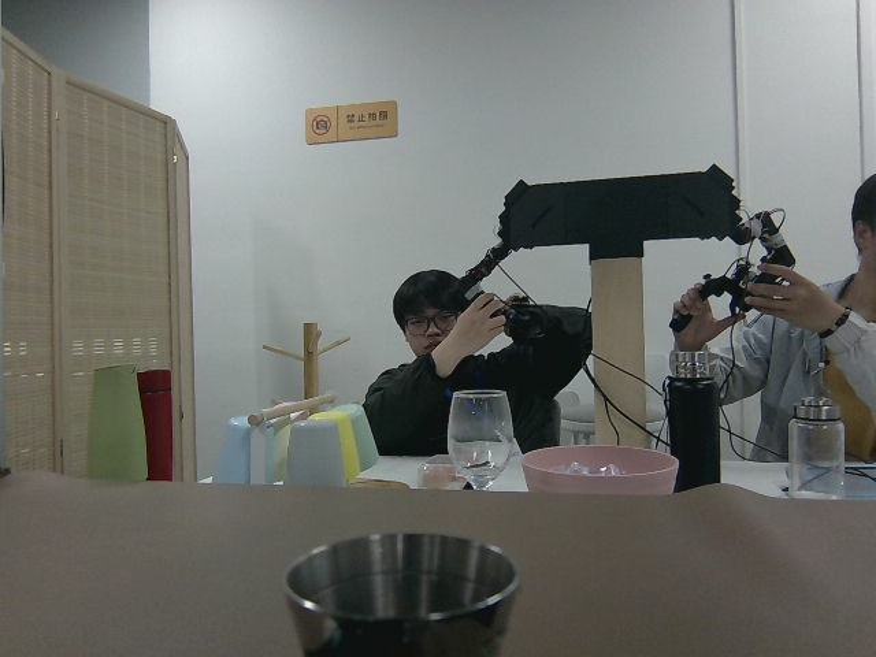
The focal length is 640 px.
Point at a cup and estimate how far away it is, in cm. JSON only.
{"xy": [378, 594], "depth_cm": 23.9}
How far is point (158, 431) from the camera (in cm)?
86.5
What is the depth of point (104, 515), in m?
0.605
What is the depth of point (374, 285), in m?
2.627
